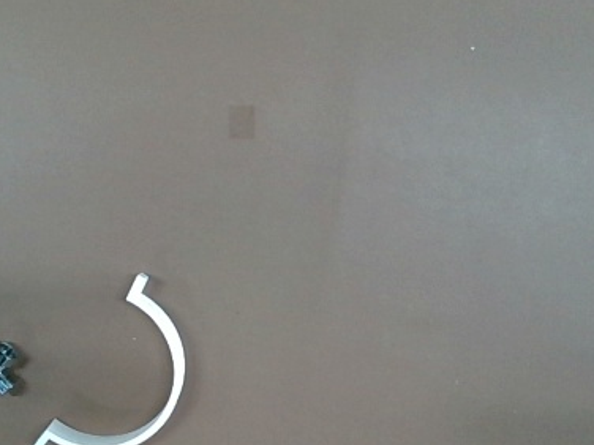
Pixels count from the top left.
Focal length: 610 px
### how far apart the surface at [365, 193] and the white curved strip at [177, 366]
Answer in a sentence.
The segment joining the surface at [365, 193] and the white curved strip at [177, 366] has a length of 23.5 centimeters.

